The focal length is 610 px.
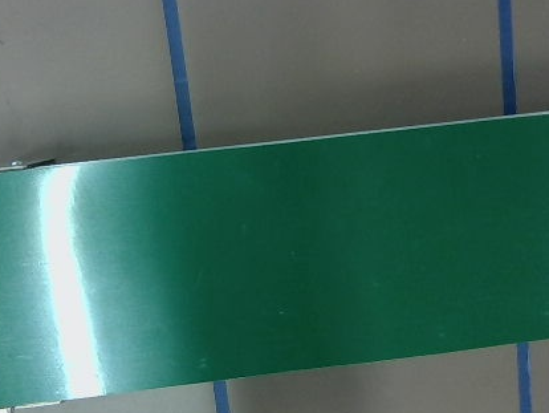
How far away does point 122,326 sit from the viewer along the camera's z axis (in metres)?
0.39

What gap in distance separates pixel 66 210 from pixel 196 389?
18.3 cm

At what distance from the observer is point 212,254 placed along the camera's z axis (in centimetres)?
39.5

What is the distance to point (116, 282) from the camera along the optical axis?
39.0 cm

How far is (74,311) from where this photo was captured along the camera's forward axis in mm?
389

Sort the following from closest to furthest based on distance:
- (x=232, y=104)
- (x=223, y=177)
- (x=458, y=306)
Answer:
(x=223, y=177) < (x=458, y=306) < (x=232, y=104)

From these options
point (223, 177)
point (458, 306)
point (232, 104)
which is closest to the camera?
point (223, 177)

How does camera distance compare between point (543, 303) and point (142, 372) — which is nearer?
point (142, 372)

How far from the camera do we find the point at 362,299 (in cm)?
40.9

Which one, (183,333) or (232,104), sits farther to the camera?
(232,104)

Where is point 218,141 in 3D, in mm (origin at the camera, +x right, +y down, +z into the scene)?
(-42, -48, 453)

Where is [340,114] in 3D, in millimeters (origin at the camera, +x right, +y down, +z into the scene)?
(49, -68, 461)

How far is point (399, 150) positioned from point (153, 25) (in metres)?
0.20

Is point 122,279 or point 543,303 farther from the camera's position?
point 543,303

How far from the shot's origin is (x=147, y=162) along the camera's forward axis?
38.2cm

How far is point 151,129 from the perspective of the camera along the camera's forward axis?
44.7cm

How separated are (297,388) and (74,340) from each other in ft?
0.60

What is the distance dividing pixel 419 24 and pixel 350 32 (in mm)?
52

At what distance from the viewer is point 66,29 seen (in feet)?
1.42

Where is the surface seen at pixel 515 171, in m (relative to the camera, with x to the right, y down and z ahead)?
(0.158, -0.023, 0.412)

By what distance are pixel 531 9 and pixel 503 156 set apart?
134 mm

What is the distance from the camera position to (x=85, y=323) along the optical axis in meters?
0.39

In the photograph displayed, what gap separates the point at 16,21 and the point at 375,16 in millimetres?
258
